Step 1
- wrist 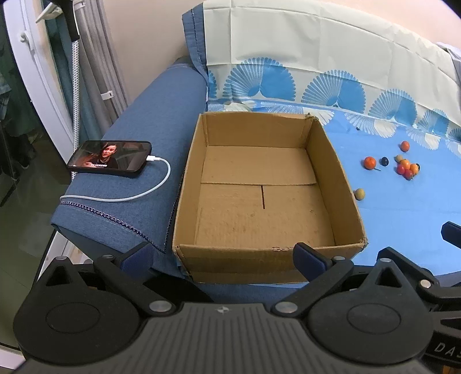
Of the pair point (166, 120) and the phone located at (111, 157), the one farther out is point (166, 120).
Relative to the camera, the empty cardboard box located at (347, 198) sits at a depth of 323mm.
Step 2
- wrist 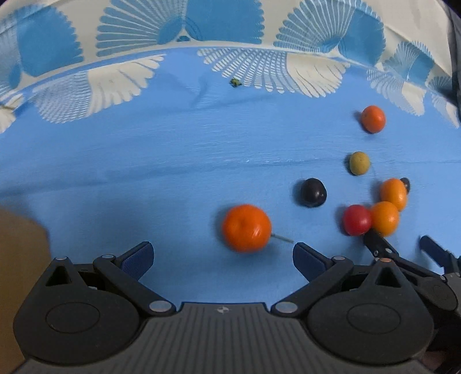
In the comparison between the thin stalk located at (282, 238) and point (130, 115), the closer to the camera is the thin stalk located at (282, 238).
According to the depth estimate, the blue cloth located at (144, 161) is 199mm from the camera.
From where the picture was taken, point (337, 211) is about 191mm away.
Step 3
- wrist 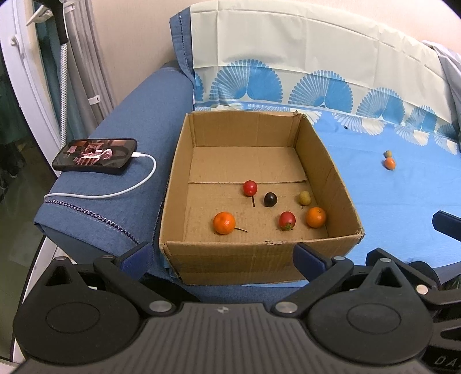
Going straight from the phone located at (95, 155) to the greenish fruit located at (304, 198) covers 391mm.
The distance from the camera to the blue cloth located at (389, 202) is 440mm.
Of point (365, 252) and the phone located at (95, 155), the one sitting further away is point (365, 252).
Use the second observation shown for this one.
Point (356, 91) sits 280mm from the camera.
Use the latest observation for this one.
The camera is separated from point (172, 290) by 328mm.
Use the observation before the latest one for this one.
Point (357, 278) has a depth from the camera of 78mm.
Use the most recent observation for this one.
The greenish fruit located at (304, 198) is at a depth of 403mm.
